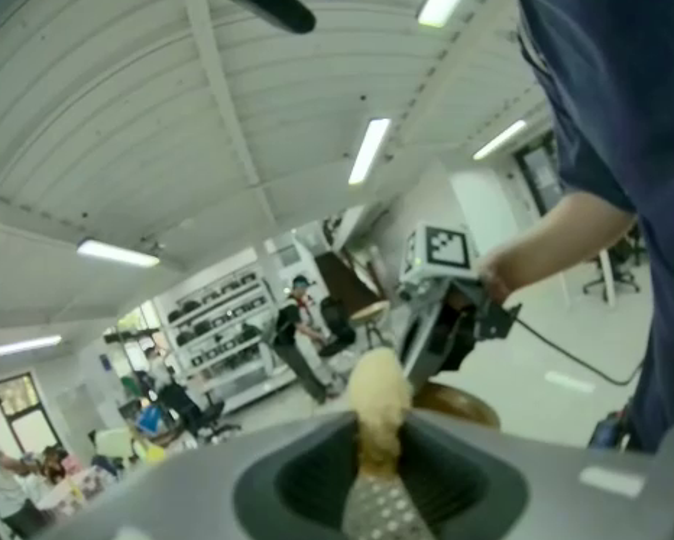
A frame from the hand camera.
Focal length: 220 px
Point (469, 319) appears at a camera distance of 21 cm.
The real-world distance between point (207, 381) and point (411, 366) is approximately 406 cm.
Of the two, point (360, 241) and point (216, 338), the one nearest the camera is point (216, 338).
